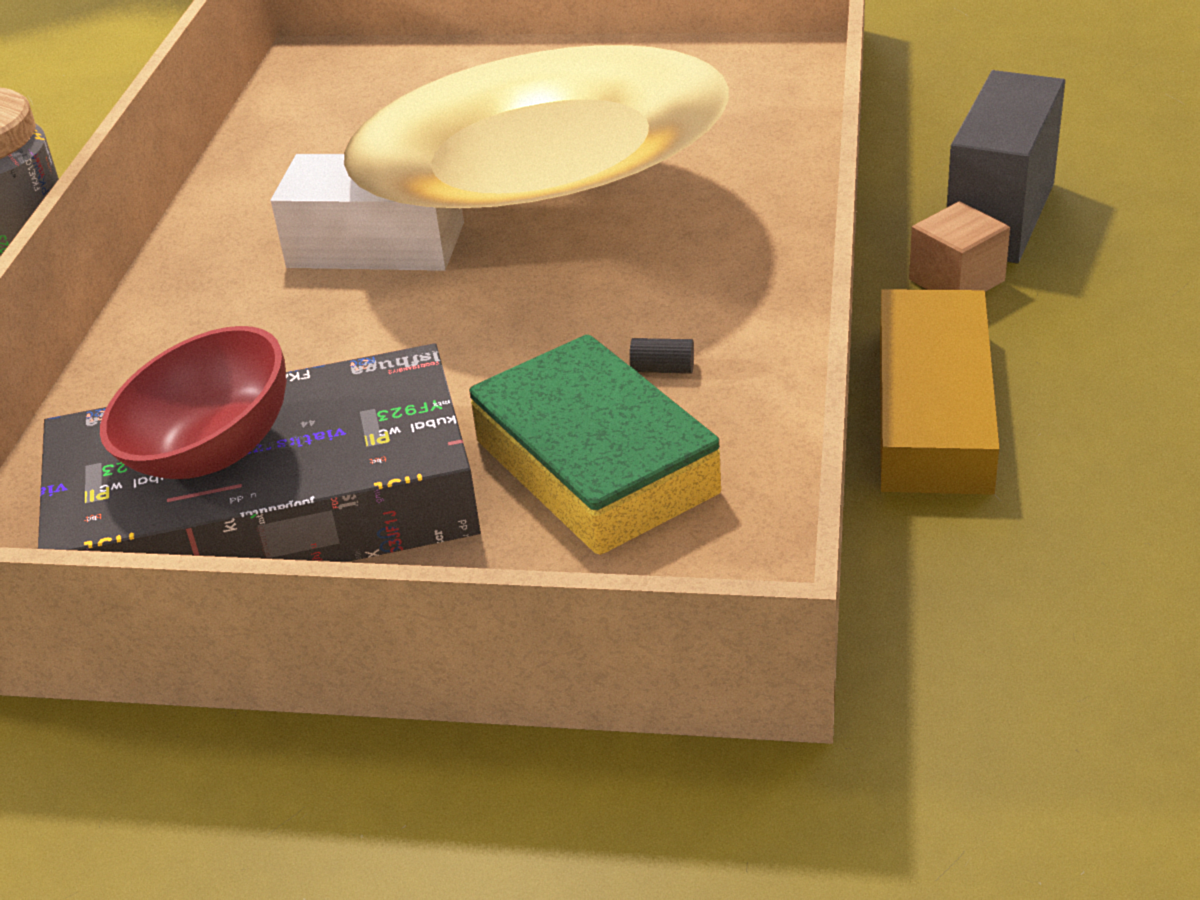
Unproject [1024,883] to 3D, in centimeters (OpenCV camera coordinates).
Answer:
(14.5, 14.8, 57.1)

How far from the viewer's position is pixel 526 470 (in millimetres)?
735

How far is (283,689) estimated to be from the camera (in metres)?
0.65

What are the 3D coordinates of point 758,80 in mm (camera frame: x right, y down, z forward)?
(98, -228, 1032)

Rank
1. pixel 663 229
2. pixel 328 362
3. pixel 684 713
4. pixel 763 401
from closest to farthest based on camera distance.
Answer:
pixel 684 713 → pixel 763 401 → pixel 328 362 → pixel 663 229

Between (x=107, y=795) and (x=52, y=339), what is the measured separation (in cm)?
28.8

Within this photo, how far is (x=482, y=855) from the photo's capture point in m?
0.60

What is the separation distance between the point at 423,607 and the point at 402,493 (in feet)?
0.34

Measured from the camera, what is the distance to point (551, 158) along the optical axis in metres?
0.86

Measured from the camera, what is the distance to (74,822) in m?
0.62

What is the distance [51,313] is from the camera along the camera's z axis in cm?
83.1

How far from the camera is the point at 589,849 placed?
0.59 m

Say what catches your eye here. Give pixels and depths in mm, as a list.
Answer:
- cube [958, 250]: 816 mm

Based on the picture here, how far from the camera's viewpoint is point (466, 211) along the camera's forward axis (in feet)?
3.07

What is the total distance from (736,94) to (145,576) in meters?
0.54

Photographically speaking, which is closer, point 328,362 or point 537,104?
point 328,362

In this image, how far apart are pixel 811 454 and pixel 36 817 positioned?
357mm

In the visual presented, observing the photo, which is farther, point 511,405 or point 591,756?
point 511,405
